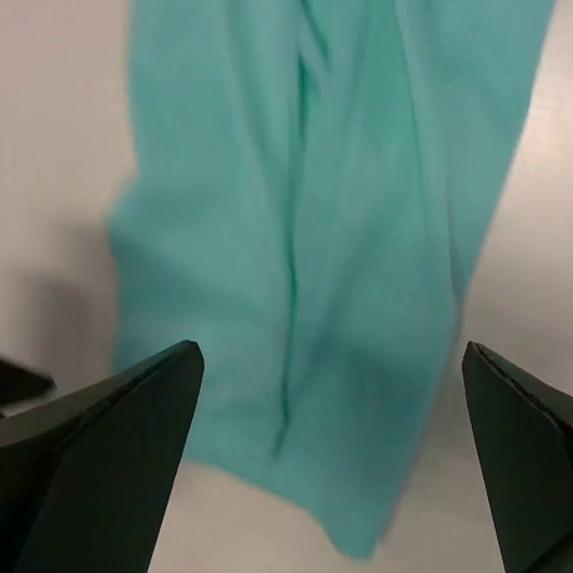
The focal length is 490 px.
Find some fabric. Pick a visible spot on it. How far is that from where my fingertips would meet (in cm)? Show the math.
Where the fingertips would meet: pixel (331, 355), depth ≈ 14.9 cm
Fabric: pixel (325, 137), depth ≈ 25.0 cm
Ahead = object depth − fingertip depth = 25.0 − 14.9 = 10.1 cm
Right of the fingertips ≈ -0.8 cm
Down from the fingertips ≈ -10.0 cm
Straight-line distance = √(ahead² + right² + down²) = √(10.1² + (-0.8)² + (-10.0)²) = 14.2 cm
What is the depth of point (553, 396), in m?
0.100
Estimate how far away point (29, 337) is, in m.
0.332
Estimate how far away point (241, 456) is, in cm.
29.9
